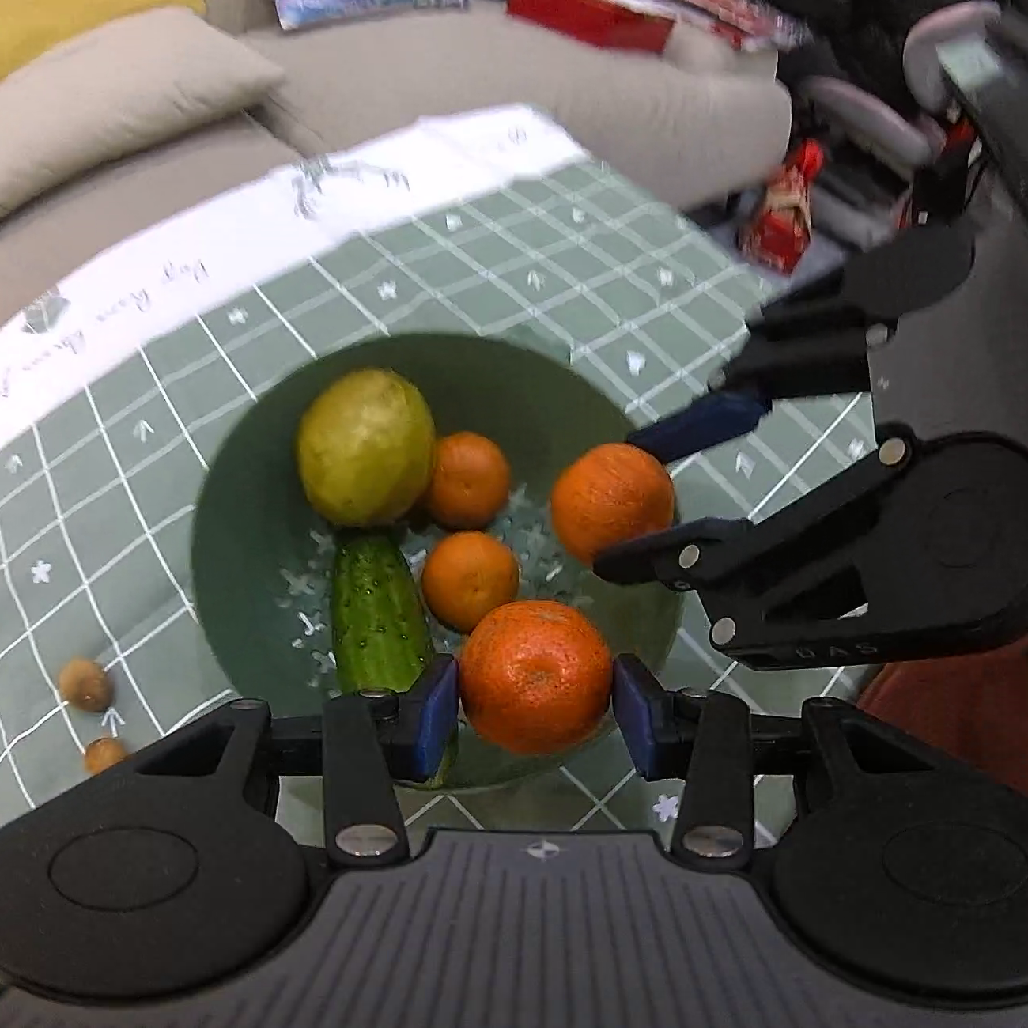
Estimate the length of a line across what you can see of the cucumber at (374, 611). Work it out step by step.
Physical size ≈ 3.6 cm
Edge pixels: (330, 615), (423, 607)
Size in pixels = √((423 - 330)² + (615 - 607)²) = 93 px
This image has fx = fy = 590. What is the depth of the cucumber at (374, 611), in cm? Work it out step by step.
Distance = focal length × physical size / size in pixels = 590 × 3.6 / 93 = 22.8 cm
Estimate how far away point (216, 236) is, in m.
0.39
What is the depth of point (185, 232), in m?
0.39
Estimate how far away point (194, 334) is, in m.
0.34
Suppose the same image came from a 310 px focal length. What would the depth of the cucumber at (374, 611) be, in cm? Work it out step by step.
Distance = focal length × physical size / size in pixels = 310 × 3.6 / 93 = 12.0 cm
